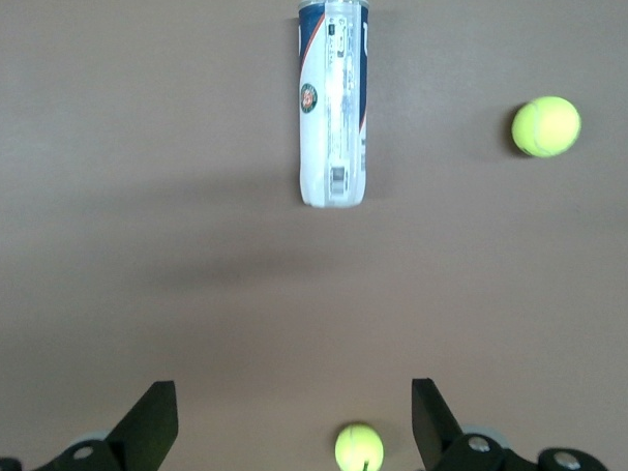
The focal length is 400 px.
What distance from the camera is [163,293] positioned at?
542mm

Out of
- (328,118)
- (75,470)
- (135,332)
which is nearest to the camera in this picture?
(75,470)

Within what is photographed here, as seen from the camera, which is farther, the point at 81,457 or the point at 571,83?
the point at 571,83

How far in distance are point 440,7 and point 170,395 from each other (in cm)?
47.7

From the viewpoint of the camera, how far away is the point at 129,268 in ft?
1.753

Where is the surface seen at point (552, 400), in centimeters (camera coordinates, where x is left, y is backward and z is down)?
(-35.0, -57.1, 24.1)

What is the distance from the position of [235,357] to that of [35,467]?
0.372 meters

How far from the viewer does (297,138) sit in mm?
488

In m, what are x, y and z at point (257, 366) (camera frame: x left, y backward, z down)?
(0.081, -0.567, 0.187)

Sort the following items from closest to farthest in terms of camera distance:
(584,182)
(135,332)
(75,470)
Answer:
1. (75,470)
2. (584,182)
3. (135,332)

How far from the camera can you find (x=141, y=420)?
12.0 cm

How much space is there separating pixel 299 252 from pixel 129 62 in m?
0.302

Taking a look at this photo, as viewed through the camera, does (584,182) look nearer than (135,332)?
Yes

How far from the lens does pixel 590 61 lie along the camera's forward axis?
1.498 feet

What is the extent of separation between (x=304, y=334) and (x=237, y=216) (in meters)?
0.186

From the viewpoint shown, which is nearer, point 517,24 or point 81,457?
point 81,457

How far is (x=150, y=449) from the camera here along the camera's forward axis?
4.94 inches

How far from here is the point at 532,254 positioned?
0.517 m

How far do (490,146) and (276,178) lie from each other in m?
0.266

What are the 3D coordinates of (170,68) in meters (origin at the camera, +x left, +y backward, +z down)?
(0.168, -0.470, -0.195)

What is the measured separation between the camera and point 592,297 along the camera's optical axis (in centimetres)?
53.0

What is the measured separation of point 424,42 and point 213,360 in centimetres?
49.3

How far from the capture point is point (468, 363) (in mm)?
559
